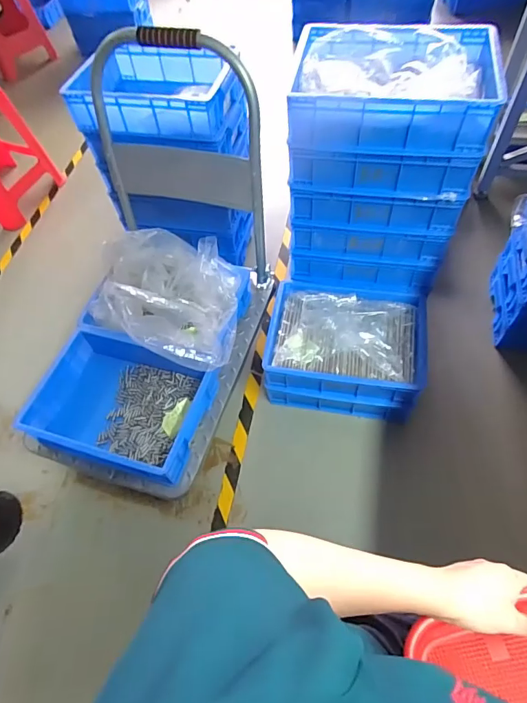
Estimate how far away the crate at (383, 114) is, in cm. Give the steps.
Edges: (287, 95), (506, 97)
Real span ≈ 46.2 cm
Apparent span = sqrt((506 - 287)^2 + (97 - 95)^2) = 219 px
Focal length ≈ 440 px
Distance = focal length * real span / apparent span = 440 * 46.2 / 219 = 92.8 cm
